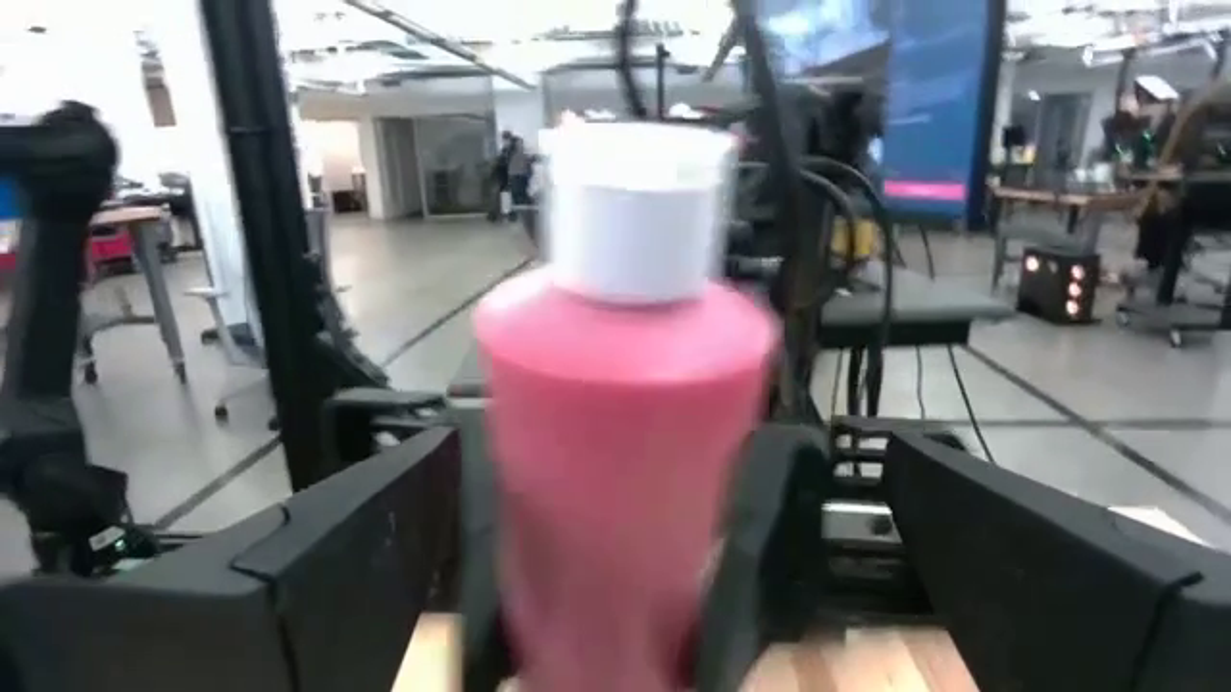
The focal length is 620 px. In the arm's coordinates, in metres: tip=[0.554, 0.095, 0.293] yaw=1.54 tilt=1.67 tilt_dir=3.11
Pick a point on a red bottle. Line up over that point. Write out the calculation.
Red bottle: pixel (622, 385)
Going straight down, the gripper lands at: (677, 608)
Offset right in the picture: about -0.008 m
Offset up in the picture: about -0.020 m, ignoring height (the point only appears above the landing spot because of the viewpoint)
Picture right, in the arm's axes = (cos(yaw), sin(yaw)) = (cos(1.54), sin(1.54)) = (0.031, 1.000)
Picture up, in the arm's axes = (-sin(yaw), cos(yaw)) = (-1.000, 0.031)
Move = offset right * picture right + offset up * picture up = -0.008 * (0.031, 1.000) + (-0.020) * (-1.000, 0.031) = (0.020, -0.009) m
Target = tip + move = (0.554, 0.095) + (0.020, -0.009) = (0.574, 0.086) m
Distance to move = sqrt(0.020^2 + (-0.009)^2) = 0.022 m
Lined up to begin with (within 0.02 m)? 0.022 >= 0.02, so no
